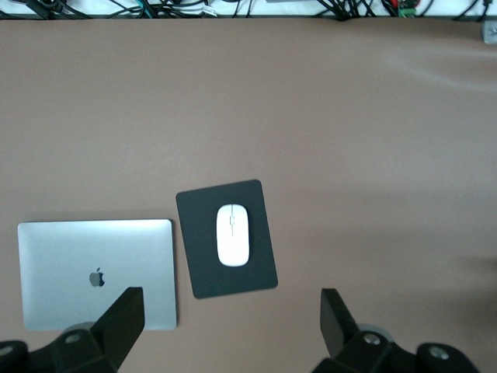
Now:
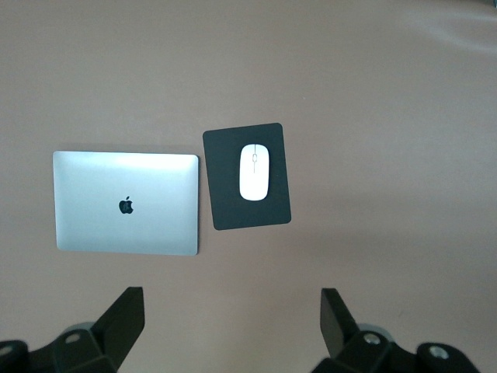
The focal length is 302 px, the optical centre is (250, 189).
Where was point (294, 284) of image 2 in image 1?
[287, 356]
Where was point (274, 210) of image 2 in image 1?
[258, 274]
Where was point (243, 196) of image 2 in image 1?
[222, 262]
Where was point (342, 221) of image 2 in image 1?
[335, 283]
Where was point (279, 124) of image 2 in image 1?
[258, 181]
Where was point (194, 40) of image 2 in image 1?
[161, 98]
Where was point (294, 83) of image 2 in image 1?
[271, 135]
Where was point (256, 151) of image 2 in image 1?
[233, 213]
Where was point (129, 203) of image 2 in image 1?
[100, 275]
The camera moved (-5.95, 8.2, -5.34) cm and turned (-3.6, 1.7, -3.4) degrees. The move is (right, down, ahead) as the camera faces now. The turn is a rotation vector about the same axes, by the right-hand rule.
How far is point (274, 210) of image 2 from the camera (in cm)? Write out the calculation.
Same point in image 1: (258, 274)
Lens distortion: small
Without the rotation = (258, 274) rotated by (3.6, -1.7, 3.4) degrees = (245, 254)
Shift in y = 254 - 210 = 44 px
Pixels from centre = 254 - 189 = 65 px
Depth = (focal length * move down - pixels from centre * move ahead) / shift = (302 * 8.2 - 65 * (-5.34)) / 44 = (2476.4 - (-347.1)) / 44 = 2823.5 / 44 = 64.2 cm
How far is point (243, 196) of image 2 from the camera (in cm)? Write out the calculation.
Same point in image 1: (222, 262)
Lens distortion: small
Without the rotation = (222, 262) rotated by (3.6, -1.7, 3.4) degrees = (210, 240)
Shift in y = 240 - 196 = 44 px
Pixels from centre = 240 - 189 = 51 px
Depth = (focal length * move down - pixels from centre * move ahead) / shift = (302 * 8.2 - 51 * (-5.34)) / 44 = (2476.4 - (-272.34)) / 44 = 2748.74 / 44 = 62.5 cm
